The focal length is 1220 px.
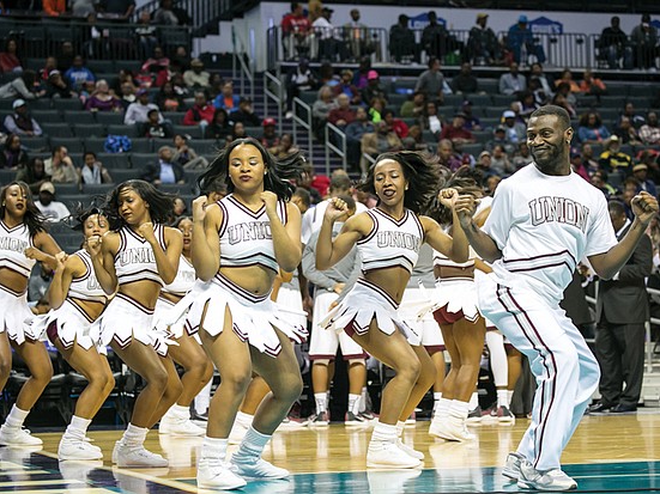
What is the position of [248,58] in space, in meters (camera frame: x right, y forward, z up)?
(-1.53, 22.93, 3.56)

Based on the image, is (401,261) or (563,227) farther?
(401,261)

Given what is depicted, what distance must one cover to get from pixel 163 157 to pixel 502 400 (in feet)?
24.3

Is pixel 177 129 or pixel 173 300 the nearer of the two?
pixel 173 300

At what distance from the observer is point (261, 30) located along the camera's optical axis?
23.3 meters

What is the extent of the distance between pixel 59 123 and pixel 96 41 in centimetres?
323

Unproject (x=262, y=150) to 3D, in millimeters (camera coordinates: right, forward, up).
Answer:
(-370, 6728, 535)

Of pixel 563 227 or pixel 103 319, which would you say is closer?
pixel 563 227

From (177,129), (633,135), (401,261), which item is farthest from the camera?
(633,135)

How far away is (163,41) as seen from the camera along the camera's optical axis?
70.1ft

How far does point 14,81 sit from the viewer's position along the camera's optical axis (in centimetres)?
1831

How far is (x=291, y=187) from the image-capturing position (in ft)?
23.0

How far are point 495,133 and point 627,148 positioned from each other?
2.73m

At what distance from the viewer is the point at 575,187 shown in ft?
20.1

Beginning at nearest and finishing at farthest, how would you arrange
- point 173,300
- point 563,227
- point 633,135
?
point 563,227 < point 173,300 < point 633,135

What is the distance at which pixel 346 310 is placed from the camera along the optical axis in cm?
759

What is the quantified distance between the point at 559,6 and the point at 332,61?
6.68 meters

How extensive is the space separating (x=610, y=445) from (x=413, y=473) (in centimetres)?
214

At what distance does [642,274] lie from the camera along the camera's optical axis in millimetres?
11761

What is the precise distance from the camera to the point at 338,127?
19.6 m

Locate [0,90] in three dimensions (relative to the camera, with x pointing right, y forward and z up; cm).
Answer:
(-491, 1822, 234)

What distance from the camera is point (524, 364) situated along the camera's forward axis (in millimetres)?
11580

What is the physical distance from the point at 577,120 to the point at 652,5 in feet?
21.3
